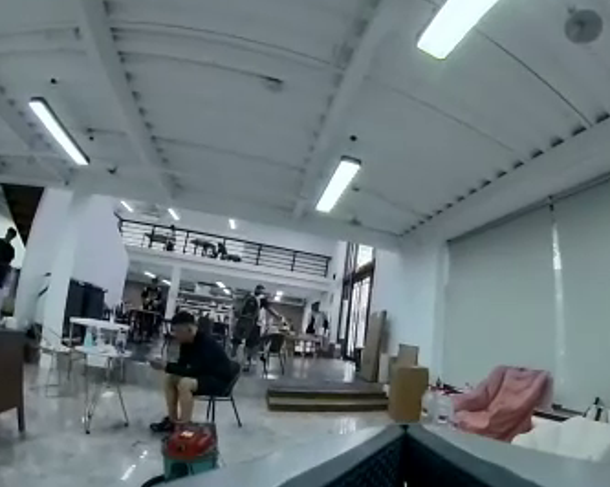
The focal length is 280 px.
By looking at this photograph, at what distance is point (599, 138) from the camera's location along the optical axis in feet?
4.44

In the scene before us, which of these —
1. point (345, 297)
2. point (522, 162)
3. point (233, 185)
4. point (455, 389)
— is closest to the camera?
point (522, 162)

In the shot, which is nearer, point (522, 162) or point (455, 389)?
point (522, 162)

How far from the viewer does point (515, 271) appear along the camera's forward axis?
228.9cm

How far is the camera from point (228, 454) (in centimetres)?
186.3

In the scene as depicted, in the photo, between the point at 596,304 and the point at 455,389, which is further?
the point at 455,389

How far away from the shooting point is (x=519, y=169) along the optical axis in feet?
7.17

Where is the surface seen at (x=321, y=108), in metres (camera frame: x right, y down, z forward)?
(0.092, -1.125, 2.302)

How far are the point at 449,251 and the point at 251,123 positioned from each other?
9.526 feet

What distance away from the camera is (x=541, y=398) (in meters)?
1.45

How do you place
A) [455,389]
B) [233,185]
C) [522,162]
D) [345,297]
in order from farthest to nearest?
[345,297] → [233,185] → [455,389] → [522,162]

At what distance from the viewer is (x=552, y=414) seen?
1.39 metres

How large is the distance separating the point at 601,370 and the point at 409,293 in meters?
2.96

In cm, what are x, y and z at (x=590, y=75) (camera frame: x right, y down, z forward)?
(175.9, -127.9, 112.3)

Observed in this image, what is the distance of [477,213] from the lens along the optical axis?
2801 millimetres

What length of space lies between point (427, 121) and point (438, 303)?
2340mm

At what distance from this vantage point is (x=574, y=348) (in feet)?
4.72

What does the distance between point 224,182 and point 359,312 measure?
319.0 centimetres

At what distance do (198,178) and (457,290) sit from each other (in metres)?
3.68

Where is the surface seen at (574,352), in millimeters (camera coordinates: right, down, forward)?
(2145, 850, 1430)

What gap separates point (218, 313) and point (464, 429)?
16.316 ft

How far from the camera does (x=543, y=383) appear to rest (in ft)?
4.88
